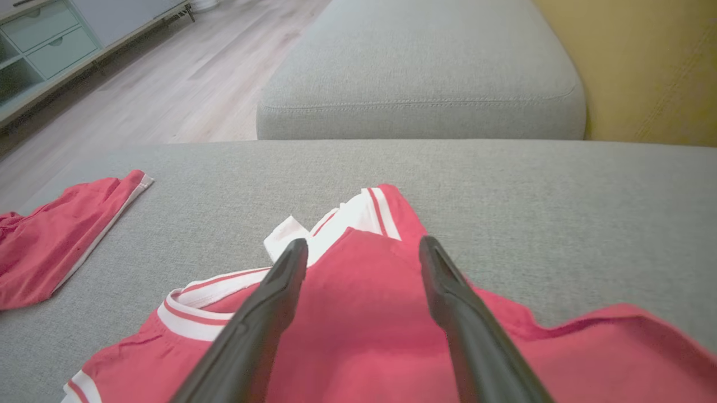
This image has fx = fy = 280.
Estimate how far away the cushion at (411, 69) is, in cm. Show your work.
Physical size ≈ 50.2 cm
Edges: (278, 69), (575, 69)
Size in pixels = 575 − 278 = 297 px
Distance = focal length × physical size ÷ size in pixels = 280 × 50.2 ÷ 297 = 47.3 cm
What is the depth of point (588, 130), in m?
0.419
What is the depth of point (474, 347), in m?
0.065
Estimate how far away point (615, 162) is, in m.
0.239
